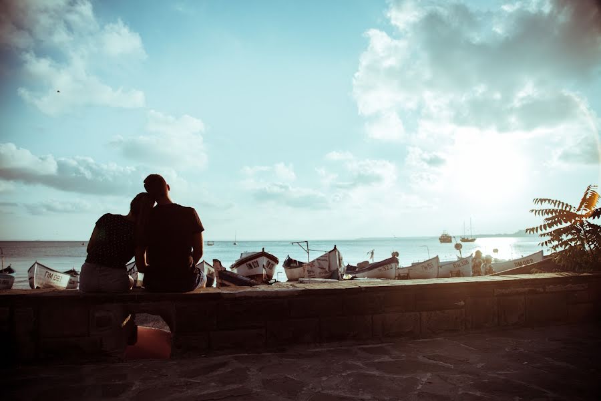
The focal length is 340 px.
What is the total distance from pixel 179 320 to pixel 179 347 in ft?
0.93

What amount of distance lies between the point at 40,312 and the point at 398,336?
13.0ft

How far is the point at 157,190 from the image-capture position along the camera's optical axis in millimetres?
3885

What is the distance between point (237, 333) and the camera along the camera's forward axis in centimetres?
371

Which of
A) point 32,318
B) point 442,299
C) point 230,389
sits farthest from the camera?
point 442,299

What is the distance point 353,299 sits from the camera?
13.3 feet

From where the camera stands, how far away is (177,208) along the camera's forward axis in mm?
3787

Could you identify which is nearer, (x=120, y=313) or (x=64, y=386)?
(x=64, y=386)

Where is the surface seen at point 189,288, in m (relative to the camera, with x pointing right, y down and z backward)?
(-1.23, 0.97, -3.72)

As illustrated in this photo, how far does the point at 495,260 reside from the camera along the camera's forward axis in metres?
34.5

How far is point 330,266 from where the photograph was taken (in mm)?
24203

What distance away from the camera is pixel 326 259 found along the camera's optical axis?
2448 centimetres

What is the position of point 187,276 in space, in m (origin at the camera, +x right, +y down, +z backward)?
(-1.25, 0.84, -3.75)

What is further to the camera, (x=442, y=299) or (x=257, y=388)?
(x=442, y=299)

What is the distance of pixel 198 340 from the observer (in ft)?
11.9

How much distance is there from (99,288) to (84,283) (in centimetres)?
16

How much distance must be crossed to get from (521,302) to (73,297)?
5586mm

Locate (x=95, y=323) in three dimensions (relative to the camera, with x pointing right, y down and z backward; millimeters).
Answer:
(-2121, 1277, -3490)

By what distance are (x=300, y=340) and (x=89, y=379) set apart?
2076 millimetres

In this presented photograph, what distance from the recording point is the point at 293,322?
387cm

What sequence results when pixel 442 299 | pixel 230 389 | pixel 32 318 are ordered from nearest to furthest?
pixel 230 389 < pixel 32 318 < pixel 442 299

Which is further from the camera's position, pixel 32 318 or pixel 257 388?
pixel 32 318

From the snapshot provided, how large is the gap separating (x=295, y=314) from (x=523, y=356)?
8.11 ft
